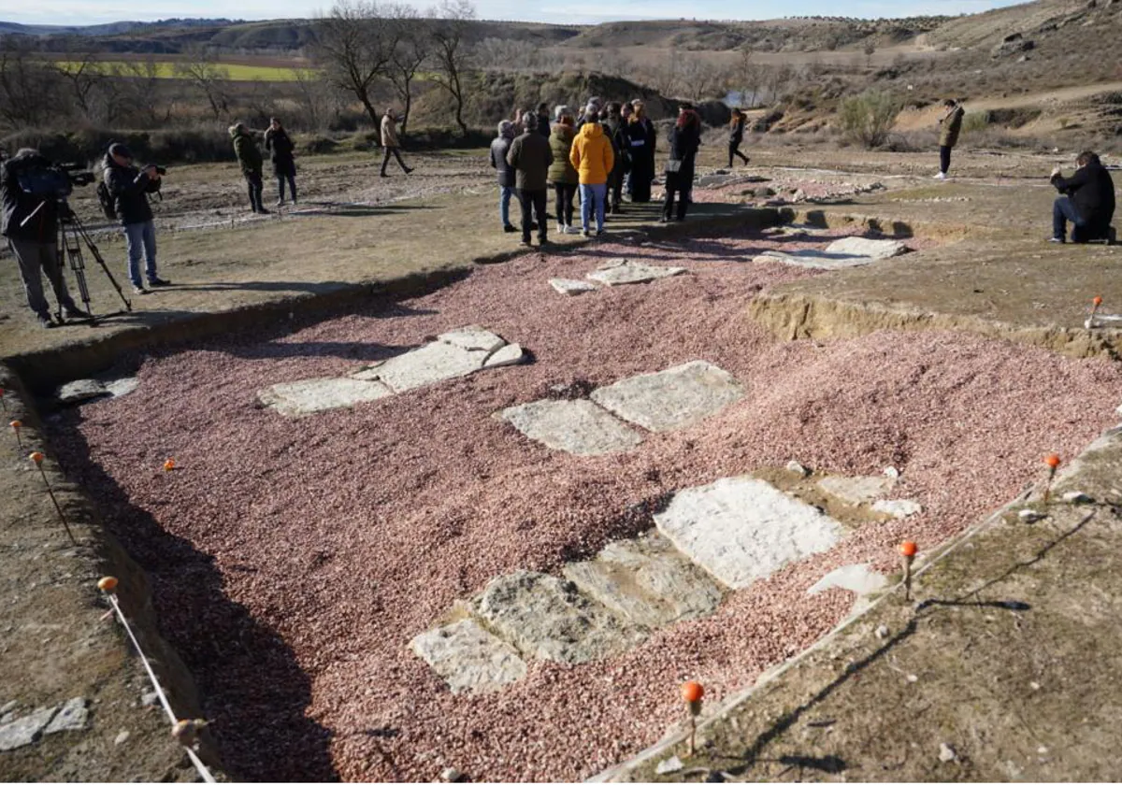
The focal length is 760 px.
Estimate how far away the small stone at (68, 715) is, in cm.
265.2
